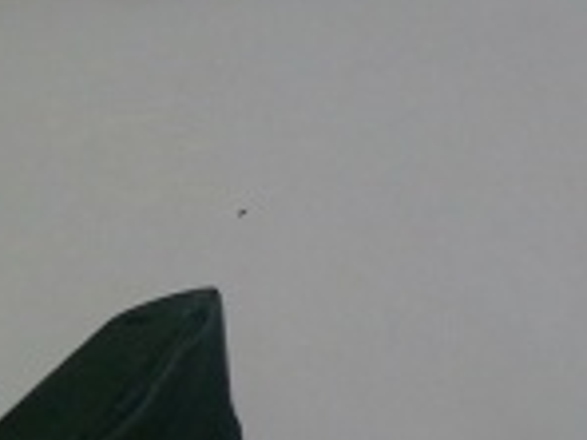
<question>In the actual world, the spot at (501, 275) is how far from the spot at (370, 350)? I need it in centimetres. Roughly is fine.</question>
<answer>They're about 5 centimetres apart.</answer>
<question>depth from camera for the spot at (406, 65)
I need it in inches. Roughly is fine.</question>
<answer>13 inches, roughly.</answer>
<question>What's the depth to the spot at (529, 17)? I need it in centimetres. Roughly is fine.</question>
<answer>37 centimetres or so.</answer>
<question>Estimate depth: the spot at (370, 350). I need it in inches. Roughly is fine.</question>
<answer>About 9 inches from the camera.</answer>
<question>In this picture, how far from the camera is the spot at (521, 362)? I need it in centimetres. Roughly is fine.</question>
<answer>Depth: 22 centimetres.</answer>
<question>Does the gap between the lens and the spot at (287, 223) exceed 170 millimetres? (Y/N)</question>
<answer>Y.</answer>
